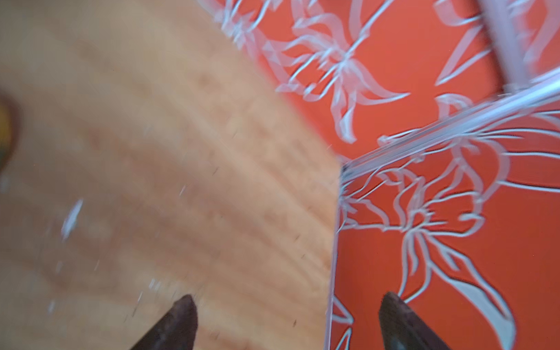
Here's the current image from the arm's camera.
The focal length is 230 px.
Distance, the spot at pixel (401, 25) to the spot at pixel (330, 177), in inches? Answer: 12.6
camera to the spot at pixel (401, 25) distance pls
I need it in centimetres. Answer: 42.2
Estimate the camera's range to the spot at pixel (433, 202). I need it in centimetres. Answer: 45.1
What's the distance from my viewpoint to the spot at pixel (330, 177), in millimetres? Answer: 567
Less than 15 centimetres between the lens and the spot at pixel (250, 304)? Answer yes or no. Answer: no
